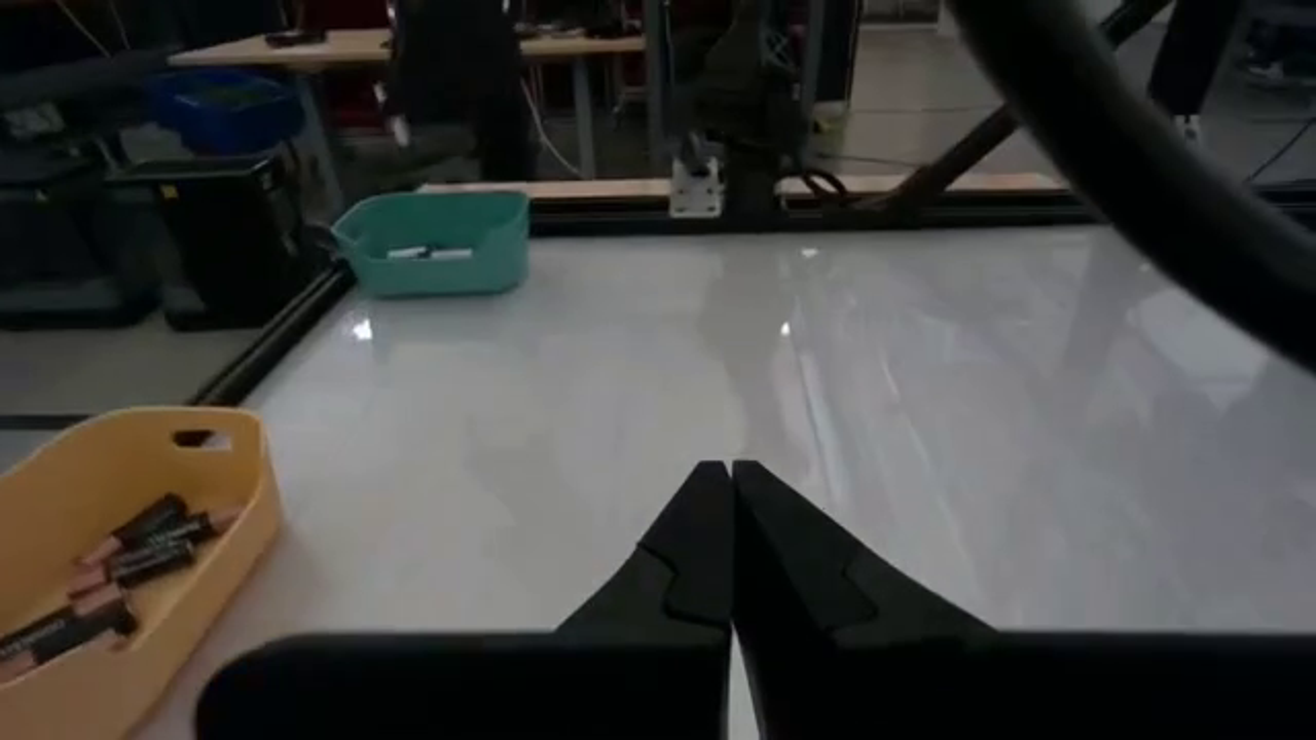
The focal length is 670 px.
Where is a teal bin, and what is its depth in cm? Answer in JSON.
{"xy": [434, 237], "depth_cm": 61.7}
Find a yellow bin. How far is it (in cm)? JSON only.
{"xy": [103, 566], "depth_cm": 31.0}
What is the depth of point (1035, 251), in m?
0.600
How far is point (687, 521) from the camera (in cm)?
8.1
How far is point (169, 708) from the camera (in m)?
0.263
